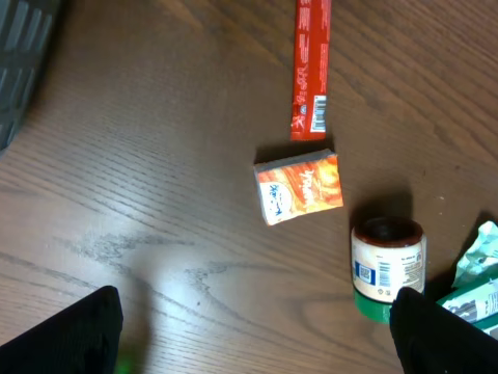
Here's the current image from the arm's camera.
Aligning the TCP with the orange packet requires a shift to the right.
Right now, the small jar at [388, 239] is 0.24 m from the gripper tips.
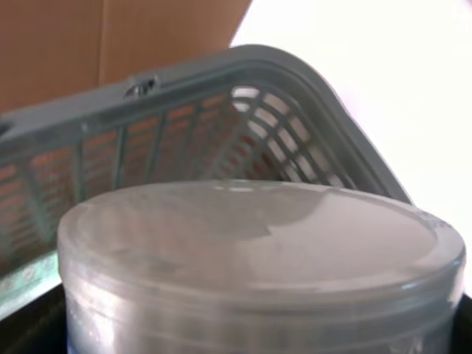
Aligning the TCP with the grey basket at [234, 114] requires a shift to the left.
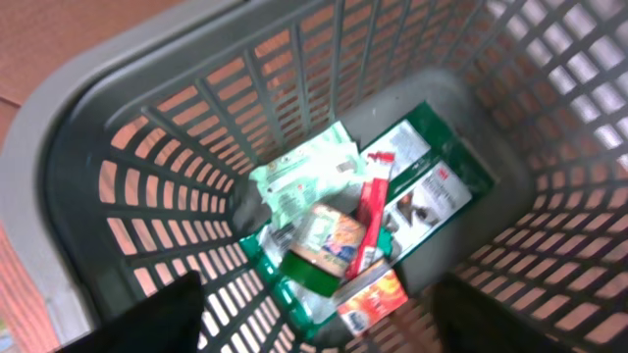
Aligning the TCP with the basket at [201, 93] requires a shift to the left.
